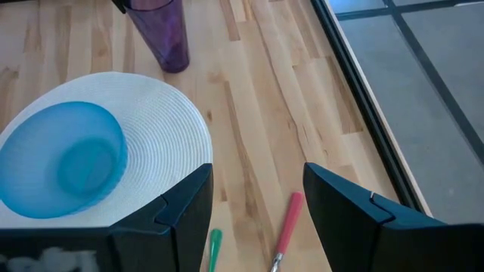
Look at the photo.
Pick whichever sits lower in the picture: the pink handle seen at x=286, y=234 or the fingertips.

the pink handle seen at x=286, y=234

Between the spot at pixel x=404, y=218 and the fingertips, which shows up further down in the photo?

the spot at pixel x=404, y=218

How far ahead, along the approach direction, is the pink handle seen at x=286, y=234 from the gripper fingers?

about 0.197 metres

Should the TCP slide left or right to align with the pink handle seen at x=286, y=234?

right

